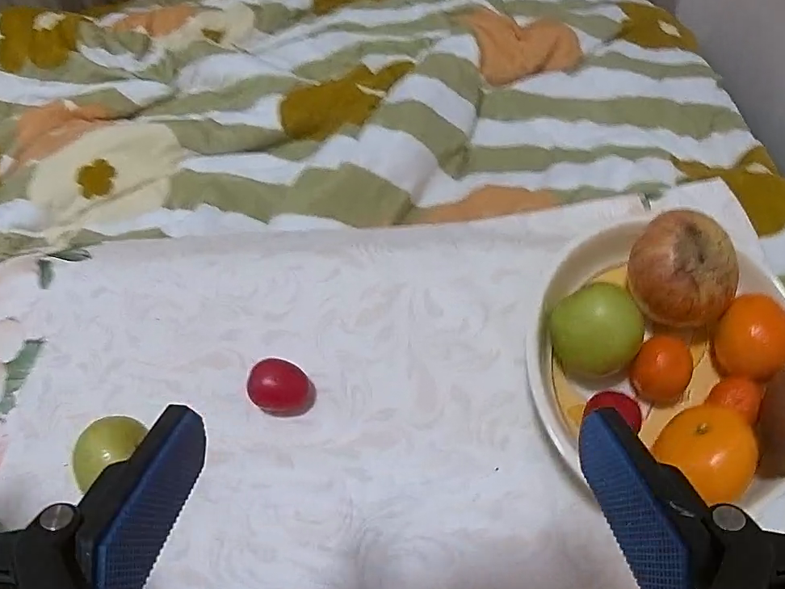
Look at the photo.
Planning a pinch grasp on the small red fruit at (281, 389): how wide is it? [mm]
Answer:
37mm
